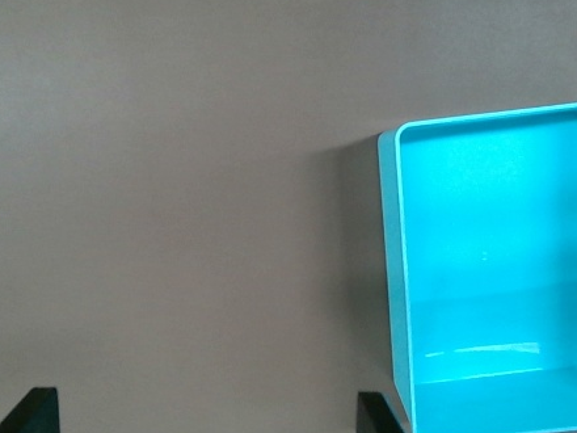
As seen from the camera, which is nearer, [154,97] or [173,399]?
[154,97]

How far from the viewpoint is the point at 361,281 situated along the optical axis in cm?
58.8

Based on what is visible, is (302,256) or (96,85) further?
(302,256)

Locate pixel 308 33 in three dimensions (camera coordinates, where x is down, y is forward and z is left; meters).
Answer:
(-0.191, 0.533, -0.020)

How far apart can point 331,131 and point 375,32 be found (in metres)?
0.113

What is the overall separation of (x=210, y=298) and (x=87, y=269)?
14.3 centimetres

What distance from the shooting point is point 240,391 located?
600 mm

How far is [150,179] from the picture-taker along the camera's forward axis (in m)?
0.545

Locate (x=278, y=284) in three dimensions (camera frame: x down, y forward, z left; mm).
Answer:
(77, 580, 12)

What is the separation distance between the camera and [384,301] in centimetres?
59.5

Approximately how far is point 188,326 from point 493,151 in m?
0.393

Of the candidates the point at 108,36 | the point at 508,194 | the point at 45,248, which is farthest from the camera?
the point at 508,194

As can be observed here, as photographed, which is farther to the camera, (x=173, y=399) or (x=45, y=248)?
(x=173, y=399)

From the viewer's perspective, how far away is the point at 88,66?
0.518m

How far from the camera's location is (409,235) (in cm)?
58.4

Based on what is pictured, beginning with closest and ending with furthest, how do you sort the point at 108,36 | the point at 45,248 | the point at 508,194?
the point at 108,36 → the point at 45,248 → the point at 508,194

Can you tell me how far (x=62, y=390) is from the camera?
1.902 ft

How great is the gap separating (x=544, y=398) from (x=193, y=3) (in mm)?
567

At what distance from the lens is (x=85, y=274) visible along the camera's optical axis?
0.558 metres

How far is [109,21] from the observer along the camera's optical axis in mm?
512

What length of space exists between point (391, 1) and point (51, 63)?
0.362m

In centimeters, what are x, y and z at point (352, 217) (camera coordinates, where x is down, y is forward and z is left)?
(0.1, 57.4, -7.0)

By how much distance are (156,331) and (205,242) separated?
0.121 meters
